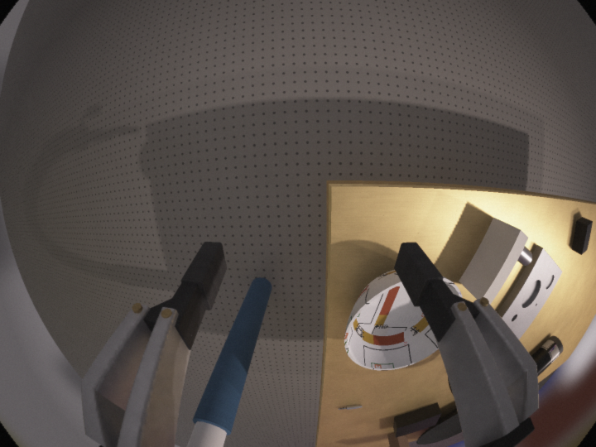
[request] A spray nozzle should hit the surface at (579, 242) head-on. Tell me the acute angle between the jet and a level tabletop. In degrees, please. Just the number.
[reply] 1
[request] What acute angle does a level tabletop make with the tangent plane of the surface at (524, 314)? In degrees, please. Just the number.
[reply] 0
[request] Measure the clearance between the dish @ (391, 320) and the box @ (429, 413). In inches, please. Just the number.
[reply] 10.2
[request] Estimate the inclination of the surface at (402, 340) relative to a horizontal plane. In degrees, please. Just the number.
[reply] 66
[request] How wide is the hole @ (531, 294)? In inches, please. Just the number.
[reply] 1.9
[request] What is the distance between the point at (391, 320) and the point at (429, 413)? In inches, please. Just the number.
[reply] 12.2
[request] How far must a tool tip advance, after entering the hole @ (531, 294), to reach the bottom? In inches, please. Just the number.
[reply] 0.3
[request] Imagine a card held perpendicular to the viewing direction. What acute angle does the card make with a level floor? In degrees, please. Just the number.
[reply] 17
